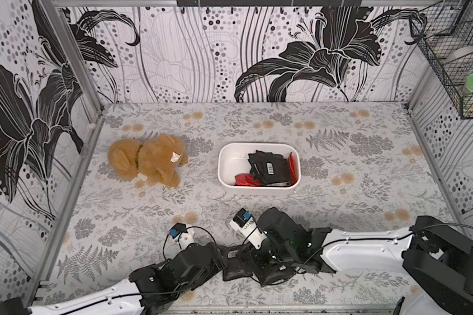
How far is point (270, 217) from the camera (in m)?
0.698
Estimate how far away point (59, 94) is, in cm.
103.0
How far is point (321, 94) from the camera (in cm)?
124.5
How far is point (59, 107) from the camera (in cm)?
103.3
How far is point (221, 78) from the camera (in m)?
1.189
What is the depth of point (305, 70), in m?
1.164
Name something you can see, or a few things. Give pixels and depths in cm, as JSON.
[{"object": "red foil tea bag", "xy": [240, 179], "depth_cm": 100.2}, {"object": "brown plush dog toy", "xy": [160, 159], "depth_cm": 94.3}, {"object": "white plastic storage box", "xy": [232, 157], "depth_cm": 106.7}]
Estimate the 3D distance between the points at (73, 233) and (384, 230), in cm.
87.1
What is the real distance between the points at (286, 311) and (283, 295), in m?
0.039
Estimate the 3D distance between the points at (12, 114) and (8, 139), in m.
0.062
